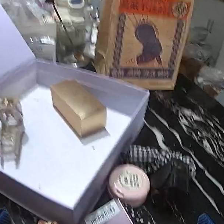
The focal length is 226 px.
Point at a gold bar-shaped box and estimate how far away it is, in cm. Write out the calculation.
Location: (77, 108)
Edges: (63, 119), (93, 95)
Size in pixels = √((93 - 63)² + (119 - 95)²) = 38 px
Physical size ≈ 5.8 cm
Distance from the camera = focal length × physical size / size in pixels = 226 × 5.8 / 38 = 34.5 cm
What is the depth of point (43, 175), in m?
0.278
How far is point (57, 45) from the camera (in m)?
0.454
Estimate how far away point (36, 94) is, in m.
0.399
